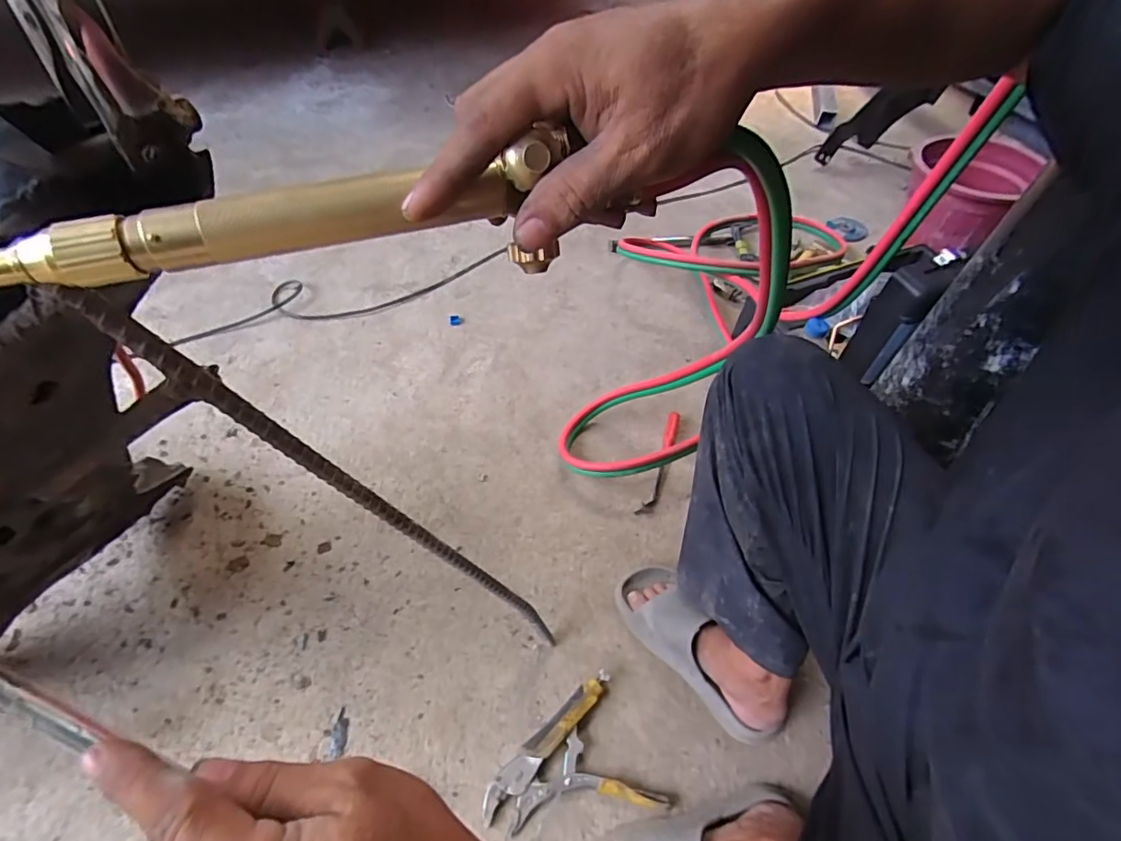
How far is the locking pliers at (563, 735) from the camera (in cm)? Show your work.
Edges: (607, 674), (486, 827)
Real size across the view ~ 24.2 cm
Size in the image = sqrt((607 - 486)**2 + (827 - 674)**2) = 195 px
Focal length ~ 540 px
Depth = focal length * real size / size in the image = 540 * 24.2 / 195 = 67.0 cm
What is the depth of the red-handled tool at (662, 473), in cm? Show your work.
Edges: (679, 413), (643, 514)
Real size across the view ~ 19.1 cm
Size in the image = sqrt((679 - 643)**2 + (514 - 413)**2) = 107 px
Depth = focal length * real size / size in the image = 540 * 19.1 / 107 = 96.4 cm
